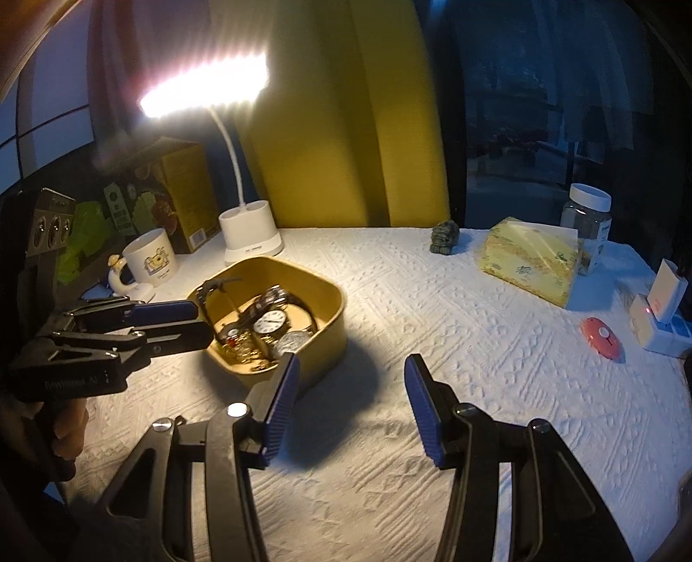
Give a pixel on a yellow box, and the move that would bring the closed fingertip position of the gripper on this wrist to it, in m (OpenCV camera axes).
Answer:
(184, 195), offset (-0.332, -0.224, 0.300)

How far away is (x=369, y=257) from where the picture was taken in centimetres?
37.0

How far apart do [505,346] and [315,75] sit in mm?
436

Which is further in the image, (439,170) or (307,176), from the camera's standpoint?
(307,176)

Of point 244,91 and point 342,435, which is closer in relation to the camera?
point 342,435

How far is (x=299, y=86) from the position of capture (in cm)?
32.0

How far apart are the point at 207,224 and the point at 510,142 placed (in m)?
0.81

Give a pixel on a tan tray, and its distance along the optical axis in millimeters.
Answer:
(333,298), 232 millimeters

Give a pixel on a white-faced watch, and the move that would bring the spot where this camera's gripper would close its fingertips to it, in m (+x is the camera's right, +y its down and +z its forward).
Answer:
(270, 322), offset (-0.083, -0.002, 0.136)

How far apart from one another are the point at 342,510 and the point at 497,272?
11.29 inches

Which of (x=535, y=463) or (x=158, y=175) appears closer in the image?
(x=535, y=463)

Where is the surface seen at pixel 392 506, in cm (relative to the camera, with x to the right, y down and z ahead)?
(2.6, 13.3, 12.1)

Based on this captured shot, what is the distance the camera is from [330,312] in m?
0.25

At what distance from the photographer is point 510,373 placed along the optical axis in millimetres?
183

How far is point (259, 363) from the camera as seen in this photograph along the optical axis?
22.7cm

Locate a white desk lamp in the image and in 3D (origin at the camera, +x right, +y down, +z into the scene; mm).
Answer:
(251, 240), at (-170, -83, 428)

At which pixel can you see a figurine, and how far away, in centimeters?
[446,236], 33.3 centimeters

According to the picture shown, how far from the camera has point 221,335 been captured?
25.0 centimetres

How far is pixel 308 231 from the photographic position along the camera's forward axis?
47.7cm

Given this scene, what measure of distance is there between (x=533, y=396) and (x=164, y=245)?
548 millimetres

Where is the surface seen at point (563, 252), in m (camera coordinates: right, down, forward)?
(0.229, -0.039, 0.216)

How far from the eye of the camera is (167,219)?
0.43 metres

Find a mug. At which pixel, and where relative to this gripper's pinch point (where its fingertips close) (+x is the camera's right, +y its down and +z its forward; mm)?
(152, 262), offset (-343, -83, 232)
